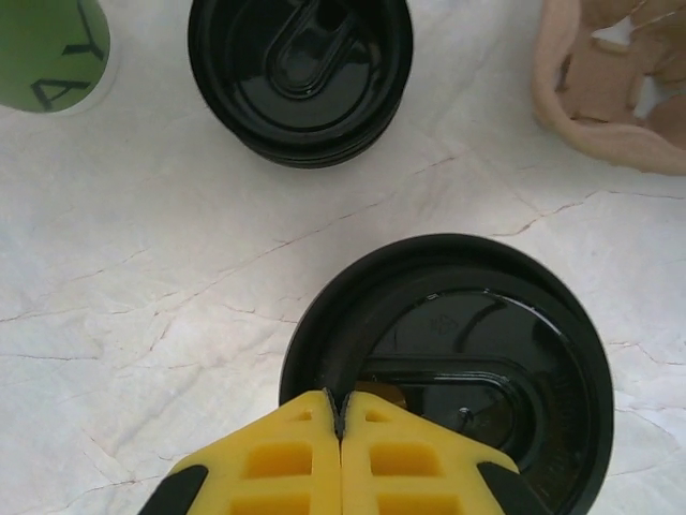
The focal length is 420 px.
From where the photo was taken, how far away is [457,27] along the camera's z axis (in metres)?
0.22

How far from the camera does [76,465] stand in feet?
0.71

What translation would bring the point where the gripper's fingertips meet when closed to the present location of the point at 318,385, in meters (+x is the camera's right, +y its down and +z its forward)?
(-0.005, -0.005, 0.007)

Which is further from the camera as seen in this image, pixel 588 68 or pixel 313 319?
pixel 588 68

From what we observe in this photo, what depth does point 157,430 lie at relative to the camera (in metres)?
0.22

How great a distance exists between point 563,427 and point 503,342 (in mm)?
28

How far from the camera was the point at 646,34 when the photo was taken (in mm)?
215

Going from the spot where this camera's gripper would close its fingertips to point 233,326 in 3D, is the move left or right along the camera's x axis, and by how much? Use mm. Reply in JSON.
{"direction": "left", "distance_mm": 54}

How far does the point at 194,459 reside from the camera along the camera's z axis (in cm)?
6.6

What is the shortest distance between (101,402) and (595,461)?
21.9 centimetres

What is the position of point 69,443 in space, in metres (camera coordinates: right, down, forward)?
(-0.139, 0.096, 0.216)

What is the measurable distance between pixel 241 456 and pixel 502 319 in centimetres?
6.6

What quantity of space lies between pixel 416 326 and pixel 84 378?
195 mm

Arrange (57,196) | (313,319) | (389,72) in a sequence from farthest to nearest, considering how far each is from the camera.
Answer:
(57,196), (389,72), (313,319)

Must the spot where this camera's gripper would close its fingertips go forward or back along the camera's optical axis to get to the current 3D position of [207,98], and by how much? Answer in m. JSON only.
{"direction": "forward", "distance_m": 0.075}

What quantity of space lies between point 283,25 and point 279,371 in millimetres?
165

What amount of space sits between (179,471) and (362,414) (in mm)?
34

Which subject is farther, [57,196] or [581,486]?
[57,196]

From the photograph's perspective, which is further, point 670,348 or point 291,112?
point 670,348

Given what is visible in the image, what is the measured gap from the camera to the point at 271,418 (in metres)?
0.08

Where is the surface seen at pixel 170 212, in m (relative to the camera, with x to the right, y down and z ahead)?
(-0.085, -0.023, 0.214)

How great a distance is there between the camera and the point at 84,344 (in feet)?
0.70

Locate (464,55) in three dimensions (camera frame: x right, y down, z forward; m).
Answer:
(0.067, -0.106, 0.218)

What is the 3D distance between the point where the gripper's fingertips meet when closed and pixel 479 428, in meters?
0.04

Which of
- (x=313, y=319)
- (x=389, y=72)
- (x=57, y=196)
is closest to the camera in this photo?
(x=313, y=319)

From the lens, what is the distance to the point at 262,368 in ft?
0.72

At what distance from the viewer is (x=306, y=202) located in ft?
0.71
